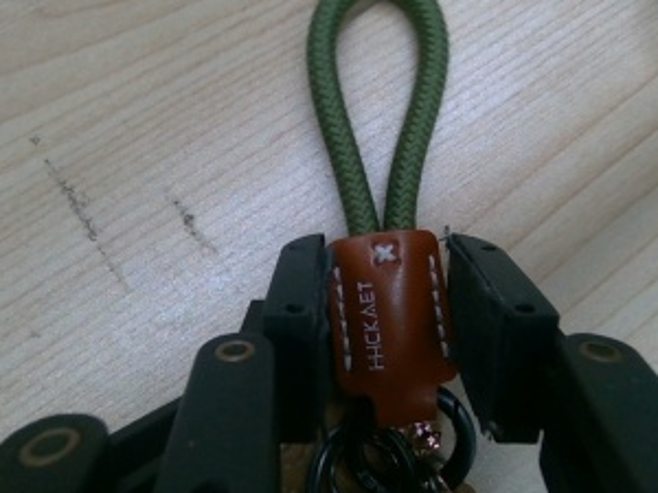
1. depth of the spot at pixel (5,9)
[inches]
about 4.6 in
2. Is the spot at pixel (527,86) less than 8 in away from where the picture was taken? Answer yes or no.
yes
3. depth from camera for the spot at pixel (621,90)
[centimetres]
about 11.5 cm
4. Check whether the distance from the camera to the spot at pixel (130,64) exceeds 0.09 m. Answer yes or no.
yes
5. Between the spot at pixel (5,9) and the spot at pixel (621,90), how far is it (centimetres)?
about 15.2 cm
